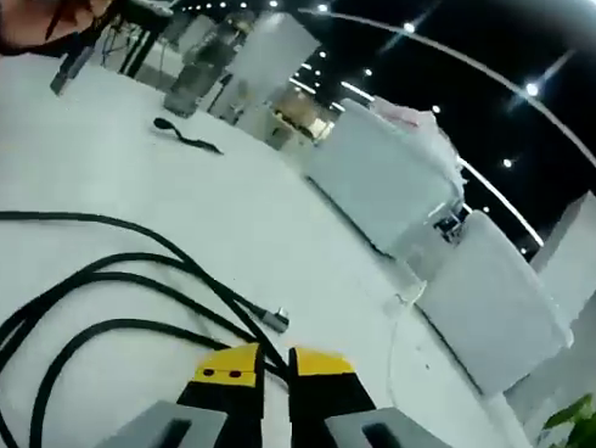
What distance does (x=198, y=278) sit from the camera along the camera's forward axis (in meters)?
0.162

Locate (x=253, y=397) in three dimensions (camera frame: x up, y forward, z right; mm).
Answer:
(-52, 63, -12)

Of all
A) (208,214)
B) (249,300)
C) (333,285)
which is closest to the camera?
(249,300)

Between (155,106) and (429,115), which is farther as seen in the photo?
(429,115)

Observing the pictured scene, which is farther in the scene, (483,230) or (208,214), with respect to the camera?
(483,230)

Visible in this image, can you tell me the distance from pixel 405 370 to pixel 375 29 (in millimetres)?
4394

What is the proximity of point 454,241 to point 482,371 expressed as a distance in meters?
0.325

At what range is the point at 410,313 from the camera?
1.471 ft

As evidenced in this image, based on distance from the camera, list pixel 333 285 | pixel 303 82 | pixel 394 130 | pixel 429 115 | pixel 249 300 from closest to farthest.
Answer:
pixel 249 300, pixel 333 285, pixel 429 115, pixel 394 130, pixel 303 82

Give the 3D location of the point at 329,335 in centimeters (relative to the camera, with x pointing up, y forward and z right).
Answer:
(-9.9, 21.4, 2.9)

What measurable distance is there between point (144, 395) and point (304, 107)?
4562 millimetres

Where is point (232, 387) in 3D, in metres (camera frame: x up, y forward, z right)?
(-0.052, 0.067, -0.020)

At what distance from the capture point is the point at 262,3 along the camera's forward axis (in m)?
3.859

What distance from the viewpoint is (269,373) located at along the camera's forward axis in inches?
5.40

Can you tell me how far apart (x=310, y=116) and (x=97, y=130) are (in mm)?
4413

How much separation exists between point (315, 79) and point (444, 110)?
9.012 ft

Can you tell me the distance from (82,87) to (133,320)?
0.365m

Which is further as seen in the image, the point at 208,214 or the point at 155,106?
the point at 155,106

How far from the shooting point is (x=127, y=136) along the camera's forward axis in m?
0.232

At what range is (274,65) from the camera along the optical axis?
4.400 m

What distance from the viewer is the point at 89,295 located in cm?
9.1

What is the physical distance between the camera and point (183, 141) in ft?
1.084

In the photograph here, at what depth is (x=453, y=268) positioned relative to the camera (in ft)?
1.559
